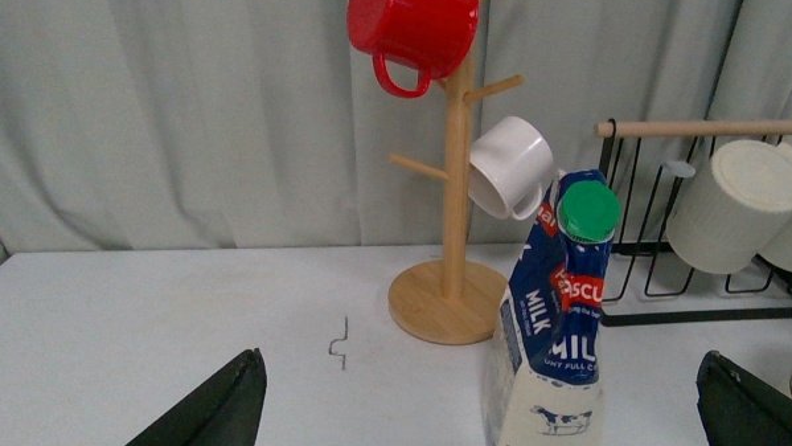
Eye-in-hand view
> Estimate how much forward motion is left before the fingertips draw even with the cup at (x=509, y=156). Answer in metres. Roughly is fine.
0.35
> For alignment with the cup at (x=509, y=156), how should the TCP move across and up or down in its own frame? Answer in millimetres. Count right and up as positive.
[65, -91]
